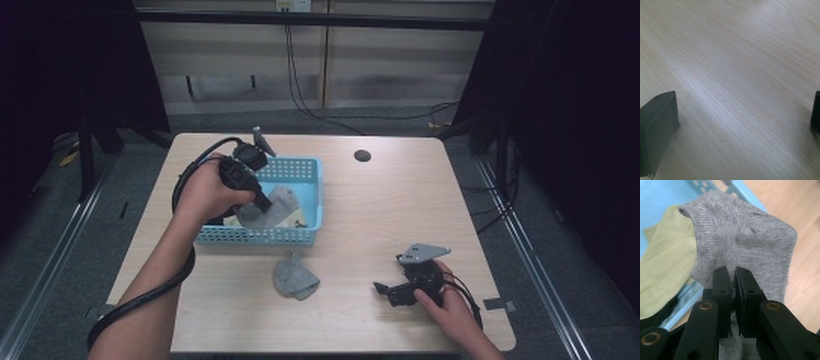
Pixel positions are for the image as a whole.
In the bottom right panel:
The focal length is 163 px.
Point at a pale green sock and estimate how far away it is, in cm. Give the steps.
Location: (657, 277)
Endpoints: (641, 257), (685, 283)
Size in pixels = sqrt((685 - 641)^2 + (283 - 257)^2) = 51 px
True size ≈ 7.5 cm
Depth = focal length * true size / size in pixels = 163 * 7.5 / 51 = 24.0 cm
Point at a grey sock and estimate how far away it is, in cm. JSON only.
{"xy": [743, 236], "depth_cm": 13.3}
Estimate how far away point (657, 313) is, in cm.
22.5
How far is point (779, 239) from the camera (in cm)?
13.6
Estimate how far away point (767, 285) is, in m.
0.141
